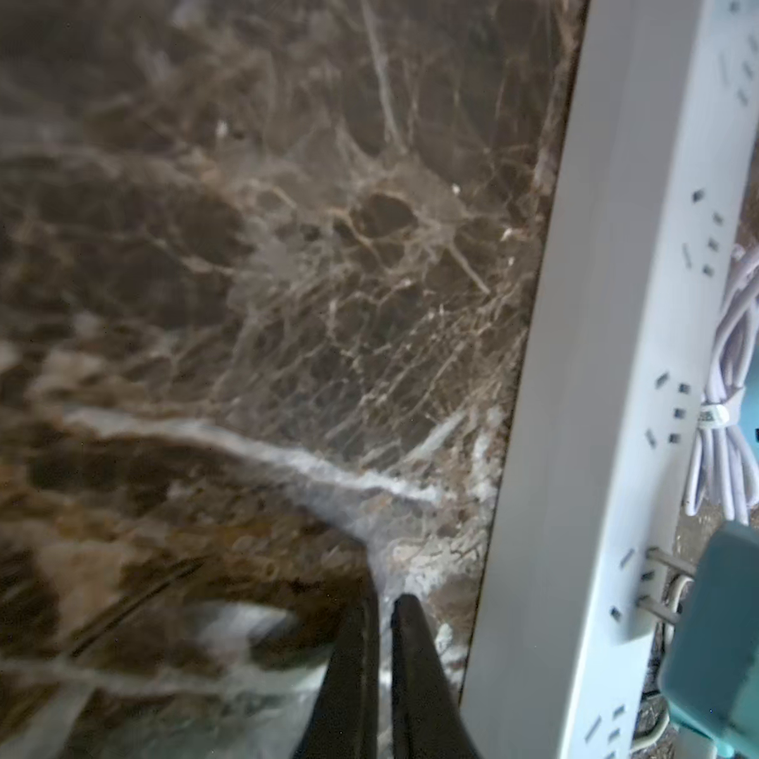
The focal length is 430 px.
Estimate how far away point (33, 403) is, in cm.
5.9
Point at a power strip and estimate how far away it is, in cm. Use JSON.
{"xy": [675, 59], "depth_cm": 9.2}
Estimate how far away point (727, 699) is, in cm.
9.1
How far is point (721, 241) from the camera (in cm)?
10.8
